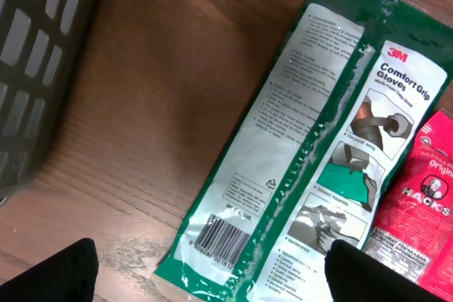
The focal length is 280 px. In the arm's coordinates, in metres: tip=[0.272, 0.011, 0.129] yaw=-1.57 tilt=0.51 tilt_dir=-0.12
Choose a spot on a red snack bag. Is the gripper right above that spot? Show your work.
Red snack bag: at (425, 242)
Where the gripper would land: (197, 204)
Error right in the picture ~ 0.172 m
Error up in the picture ~ -0.024 m
Picture right, in the arm's axes = (cos(yaw), sin(yaw)) = (cos(-1.57), sin(-1.57)) = (0.001, -1.000)
Picture up, in the arm's axes = (-sin(yaw), cos(yaw)) = (1.000, 0.001)
Move = error right * picture right + error up * picture up = 0.172 * (0.001, -1.000) + (-0.024) * (1.000, 0.001) = (-0.024, -0.172) m
New position = tip + move = (0.272, 0.011) + (-0.024, -0.172) = (0.248, -0.161) m
Distance to move = sqrt((-0.024)**2 + (-0.172)**2) = 0.174 m
Lined up (within 0.02 m)? 0.174 >= 0.02, so no
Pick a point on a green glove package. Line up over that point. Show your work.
Green glove package: at (368, 61)
Where the gripper would land: (197, 204)
Error right in the picture ~ 0.136 m
Error up in the picture ~ 0.117 m
Picture right, in the arm's axes = (cos(yaw), sin(yaw)) = (cos(-1.57), sin(-1.57)) = (0.001, -1.000)
Picture up, in the arm's axes = (-sin(yaw), cos(yaw)) = (1.000, 0.001)
Move = error right * picture right + error up * picture up = 0.136 * (0.001, -1.000) + 0.117 * (1.000, 0.001) = (0.117, -0.136) m
New position = tip + move = (0.272, 0.011) + (0.117, -0.136) = (0.389, -0.125) m
Distance to move = sqrt(0.117**2 + (-0.136)**2) = 0.179 m
Lined up to begin with (within 0.02 m)? 0.179 >= 0.02, so no
